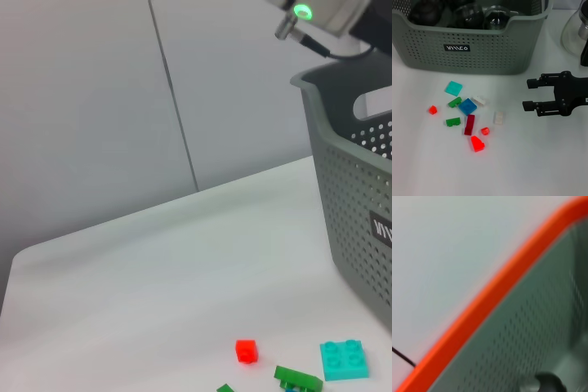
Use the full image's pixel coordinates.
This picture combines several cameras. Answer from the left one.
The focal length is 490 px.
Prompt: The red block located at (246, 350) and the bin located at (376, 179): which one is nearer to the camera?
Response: the bin

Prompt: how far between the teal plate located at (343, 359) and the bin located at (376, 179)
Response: approximately 14 cm

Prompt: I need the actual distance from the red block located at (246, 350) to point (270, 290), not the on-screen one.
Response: approximately 10 cm

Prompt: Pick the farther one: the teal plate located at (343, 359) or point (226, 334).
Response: point (226, 334)

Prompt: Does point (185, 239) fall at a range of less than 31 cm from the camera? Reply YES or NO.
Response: NO

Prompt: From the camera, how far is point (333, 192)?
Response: approximately 43 cm

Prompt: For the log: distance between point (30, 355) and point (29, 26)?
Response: approximately 44 cm

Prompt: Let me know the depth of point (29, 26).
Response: approximately 69 cm

